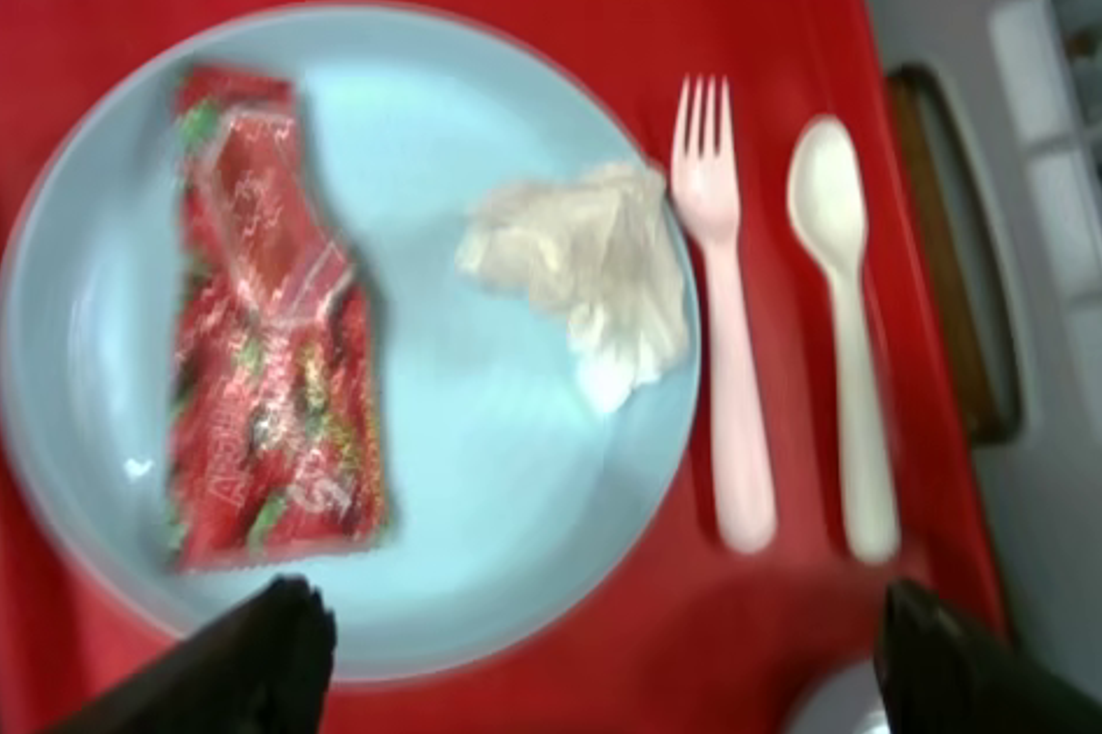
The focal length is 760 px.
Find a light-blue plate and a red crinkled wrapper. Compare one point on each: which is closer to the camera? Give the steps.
Light-blue plate: pixel (527, 478), depth ≈ 23.3 cm
Red crinkled wrapper: pixel (273, 439), depth ≈ 20.3 cm
Compare the depths: 20.3 < 23.3
Closer: red crinkled wrapper
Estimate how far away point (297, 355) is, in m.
0.206
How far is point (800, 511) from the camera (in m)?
0.267
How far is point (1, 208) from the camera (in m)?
0.197
